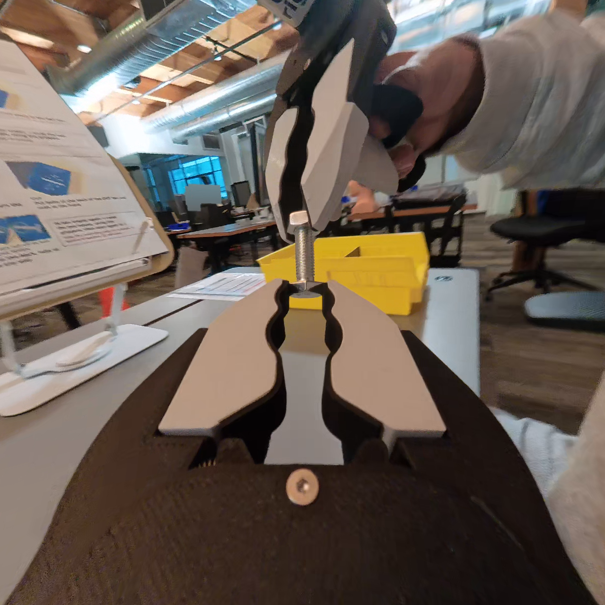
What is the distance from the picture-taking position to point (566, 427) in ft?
3.345

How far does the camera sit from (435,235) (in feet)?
6.917

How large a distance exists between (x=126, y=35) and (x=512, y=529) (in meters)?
4.468

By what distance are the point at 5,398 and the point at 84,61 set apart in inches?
191.41

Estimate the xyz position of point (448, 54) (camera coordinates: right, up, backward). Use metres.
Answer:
(0.095, 0.161, -0.174)

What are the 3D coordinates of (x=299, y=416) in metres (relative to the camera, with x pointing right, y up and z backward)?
(-0.003, -0.116, -0.280)

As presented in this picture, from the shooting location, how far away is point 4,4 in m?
2.499

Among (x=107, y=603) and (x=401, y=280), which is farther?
(x=401, y=280)

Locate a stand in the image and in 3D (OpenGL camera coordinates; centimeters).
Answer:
[75, 380], at (-32.5, -11.2, -40.0)

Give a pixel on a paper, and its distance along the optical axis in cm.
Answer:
(225, 287), 77.1 cm

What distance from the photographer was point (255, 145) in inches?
43.31

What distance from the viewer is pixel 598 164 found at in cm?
23.1

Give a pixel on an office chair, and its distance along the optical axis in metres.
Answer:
[546,231], 1.608 metres

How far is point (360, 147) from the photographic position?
0.422 feet

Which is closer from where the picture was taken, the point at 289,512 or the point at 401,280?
the point at 289,512

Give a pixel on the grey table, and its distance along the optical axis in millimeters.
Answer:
(451,327), 398 millimeters

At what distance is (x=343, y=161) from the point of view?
0.408 ft

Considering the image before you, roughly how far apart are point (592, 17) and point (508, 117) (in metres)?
0.098

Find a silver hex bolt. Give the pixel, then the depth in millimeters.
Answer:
[304, 253], 131 millimeters

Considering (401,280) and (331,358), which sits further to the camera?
(401,280)

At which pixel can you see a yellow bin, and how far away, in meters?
(369,278), 0.443 meters

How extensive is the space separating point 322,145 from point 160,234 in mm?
458

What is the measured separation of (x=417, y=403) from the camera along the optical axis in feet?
0.226
